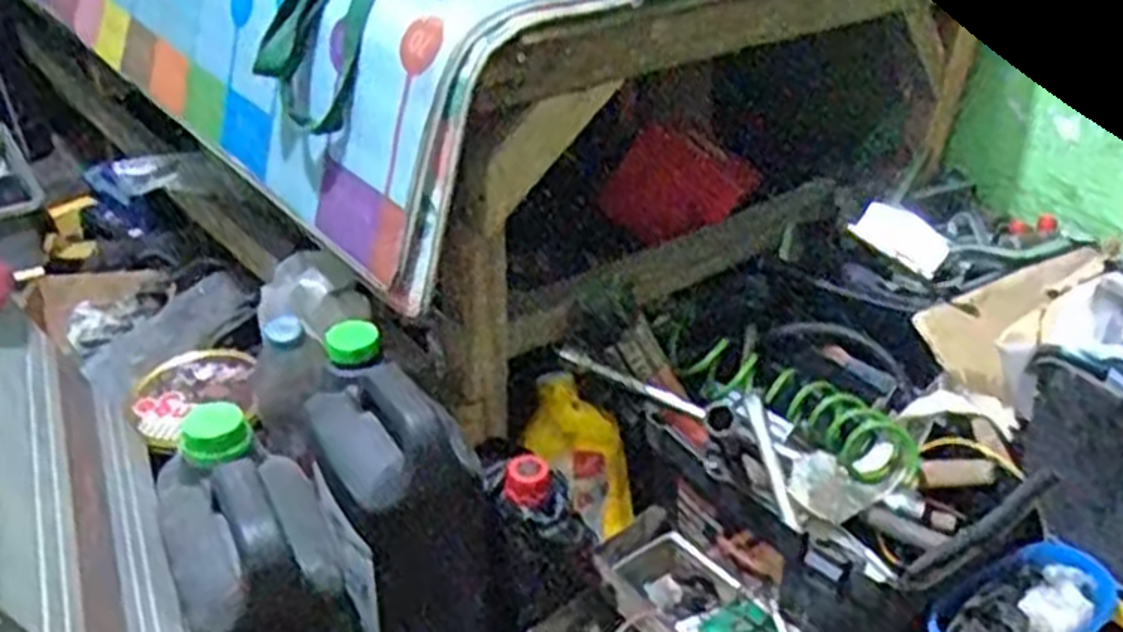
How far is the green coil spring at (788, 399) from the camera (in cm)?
104.3
